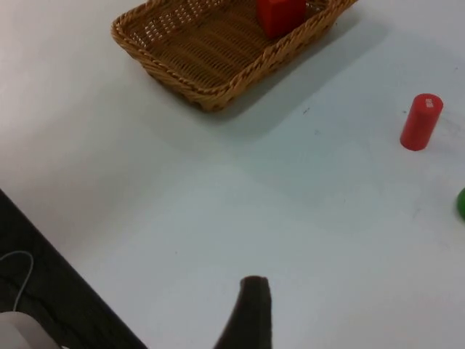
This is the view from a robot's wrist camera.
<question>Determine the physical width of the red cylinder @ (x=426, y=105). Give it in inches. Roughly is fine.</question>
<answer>1 inch</answer>
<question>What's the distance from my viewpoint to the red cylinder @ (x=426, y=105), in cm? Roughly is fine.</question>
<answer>45 centimeters</answer>
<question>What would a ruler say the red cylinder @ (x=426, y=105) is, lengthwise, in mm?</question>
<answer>65 millimeters</answer>
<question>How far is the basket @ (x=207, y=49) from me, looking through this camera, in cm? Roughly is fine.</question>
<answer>60 centimeters</answer>
